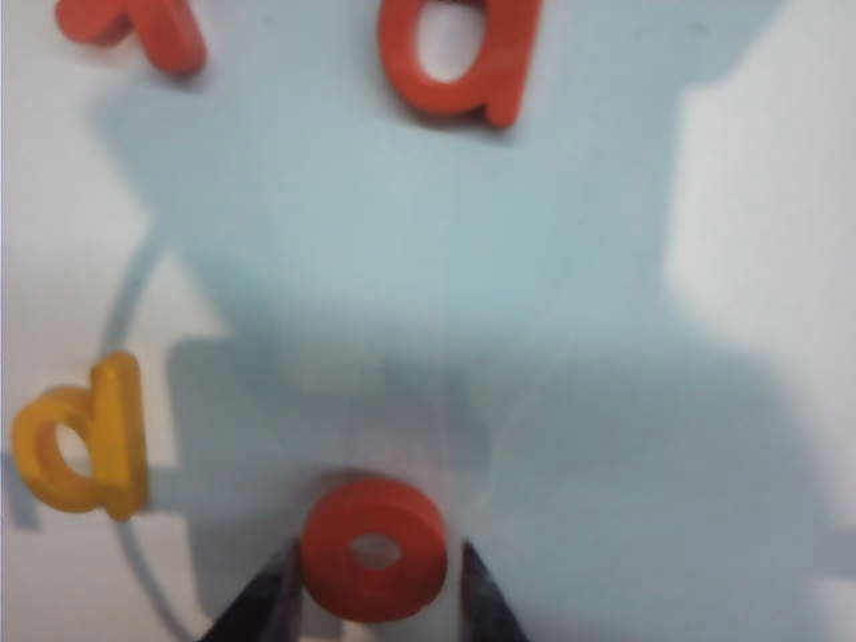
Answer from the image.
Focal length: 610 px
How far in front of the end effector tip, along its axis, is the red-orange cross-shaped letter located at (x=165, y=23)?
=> 3.2 cm
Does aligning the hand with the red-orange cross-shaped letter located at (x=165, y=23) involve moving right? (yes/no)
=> No
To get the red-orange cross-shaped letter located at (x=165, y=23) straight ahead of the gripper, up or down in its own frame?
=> Up
